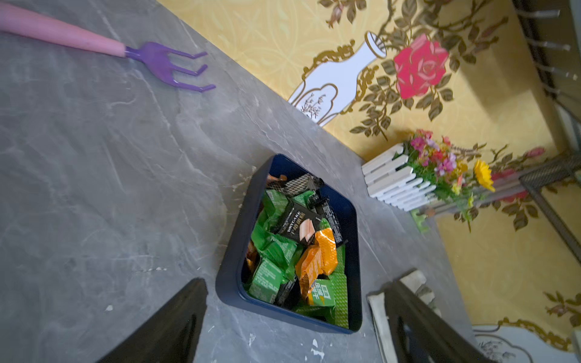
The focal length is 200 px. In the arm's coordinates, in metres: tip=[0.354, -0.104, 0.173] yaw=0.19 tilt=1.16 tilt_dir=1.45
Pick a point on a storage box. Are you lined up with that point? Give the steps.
Storage box: at (231, 291)
Where the gripper would land if lowered vertically: (198, 307)
Error right in the image: about 0.019 m
Error up in the image: about 0.012 m
Image right, in the arm's axes = (cos(yaw), sin(yaw)) = (cos(0.19), sin(0.19)) = (0.982, 0.189)
Image up, in the arm's axes = (-sin(yaw), cos(yaw)) = (-0.189, 0.982)
Move = error right * image right + error up * image up = 0.019 * (0.982, 0.189) + 0.012 * (-0.189, 0.982) = (0.016, 0.015) m
New position = tip + move = (0.354, -0.104) + (0.016, 0.015) = (0.370, -0.089) m
Length of the move = sqrt(0.016^2 + 0.015^2) = 0.022 m
Lined up (within 0.02 m)? 0.022 >= 0.02, so no
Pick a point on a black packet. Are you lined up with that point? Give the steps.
Black packet: at (297, 214)
Where the gripper would land if lowered vertically: (198, 307)
Error right in the image: about 0.082 m
Error up in the image: about 0.094 m
Image right, in the arm's axes = (cos(yaw), sin(yaw)) = (cos(0.19), sin(0.19)) = (0.982, 0.189)
Image up, in the arm's axes = (-sin(yaw), cos(yaw)) = (-0.189, 0.982)
Move = error right * image right + error up * image up = 0.082 * (0.982, 0.189) + 0.094 * (-0.189, 0.982) = (0.063, 0.108) m
New position = tip + move = (0.354, -0.104) + (0.063, 0.108) = (0.417, 0.004) m
Length of the move = sqrt(0.063^2 + 0.108^2) = 0.125 m
Lined up (within 0.02 m)? 0.125 >= 0.02, so no
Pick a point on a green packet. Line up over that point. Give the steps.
Green packet: at (267, 279)
Where the gripper would land if lowered vertically: (198, 307)
Error right in the image: about 0.061 m
Error up in the image: about 0.027 m
Image right, in the arm's axes = (cos(yaw), sin(yaw)) = (cos(0.19), sin(0.19)) = (0.982, 0.189)
Image up, in the arm's axes = (-sin(yaw), cos(yaw)) = (-0.189, 0.982)
Move = error right * image right + error up * image up = 0.061 * (0.982, 0.189) + 0.027 * (-0.189, 0.982) = (0.055, 0.038) m
New position = tip + move = (0.354, -0.104) + (0.055, 0.038) = (0.409, -0.066) m
Length of the move = sqrt(0.055^2 + 0.038^2) = 0.067 m
Lined up before the move (within 0.02 m)? 0.067 >= 0.02, so no
